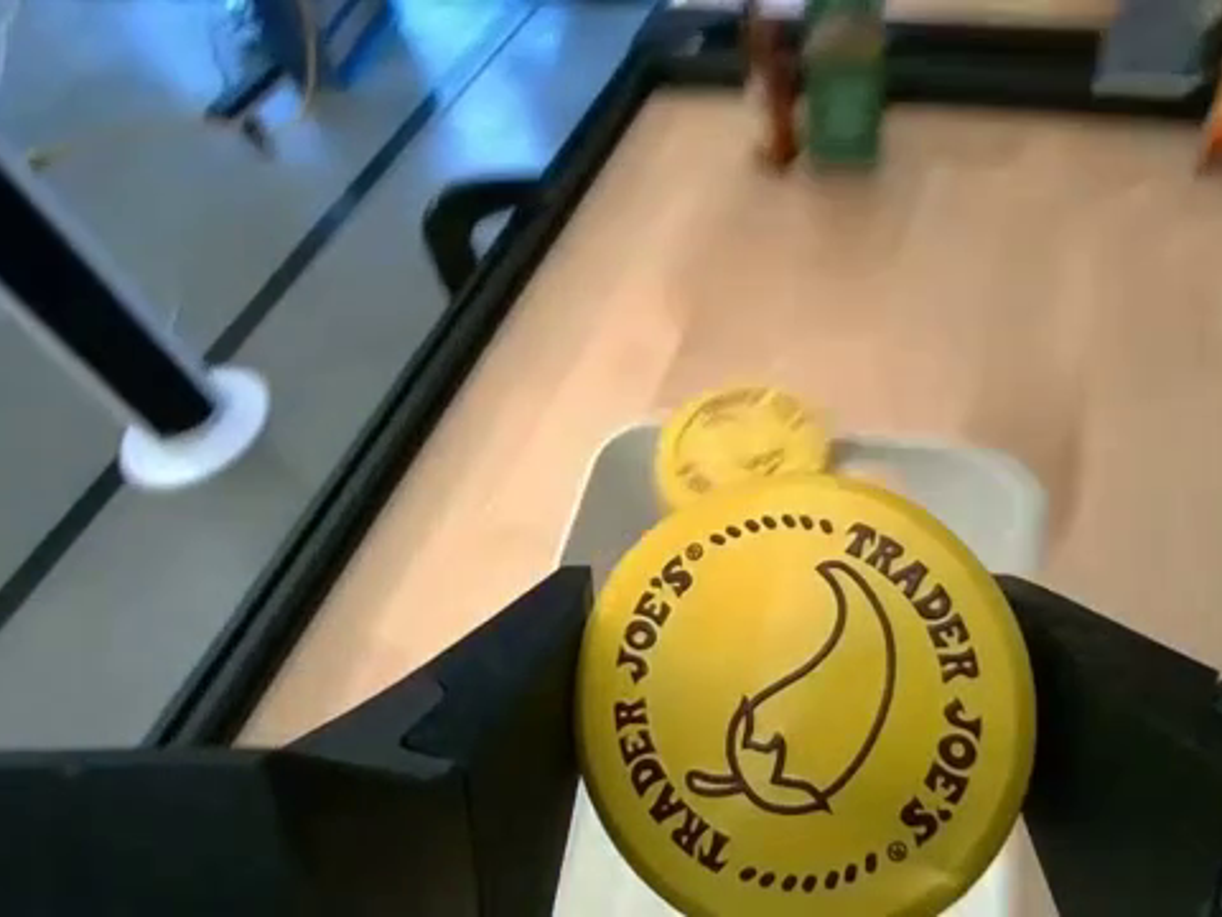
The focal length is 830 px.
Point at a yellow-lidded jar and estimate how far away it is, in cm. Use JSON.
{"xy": [808, 681], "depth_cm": 8.0}
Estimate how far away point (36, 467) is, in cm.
166.0
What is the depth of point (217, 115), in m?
2.48
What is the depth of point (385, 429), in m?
0.38
